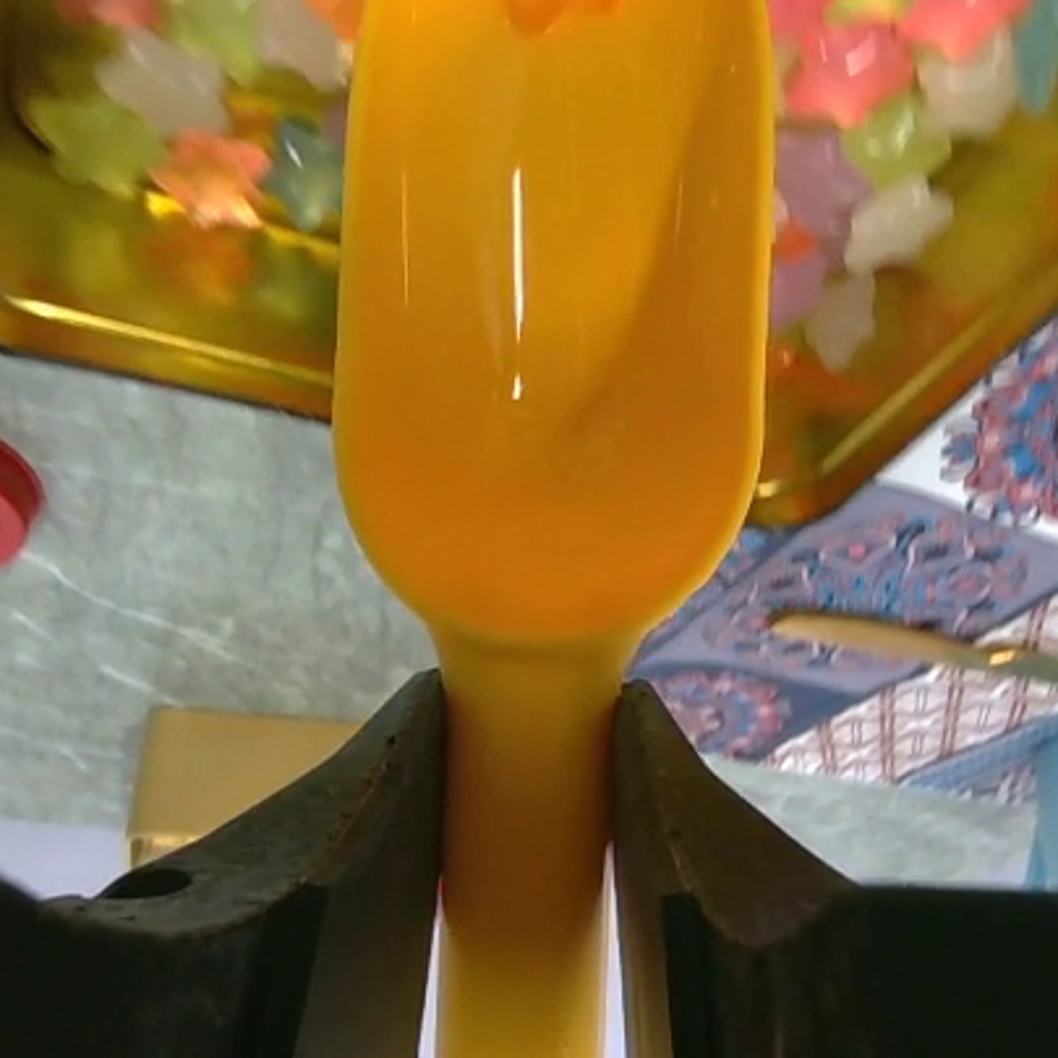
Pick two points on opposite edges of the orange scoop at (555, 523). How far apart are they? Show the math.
Actual size ≈ 5.0 cm
Opposite edges: (348, 514), (734, 531)
Size in the image = √((734 − 348)² + (531 − 514)²) = 386 px
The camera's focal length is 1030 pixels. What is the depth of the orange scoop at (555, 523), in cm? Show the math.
Distance = focal length × actual size ÷ size in the image = 1030 × 5.0 ÷ 386 = 13.3 cm
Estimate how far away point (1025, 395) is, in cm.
27.1
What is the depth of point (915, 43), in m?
0.174
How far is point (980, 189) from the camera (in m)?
0.199
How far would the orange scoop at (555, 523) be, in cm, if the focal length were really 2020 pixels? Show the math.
Distance = focal length × actual size ÷ size in the image = 2020 × 5.0 ÷ 386 = 26.2 cm
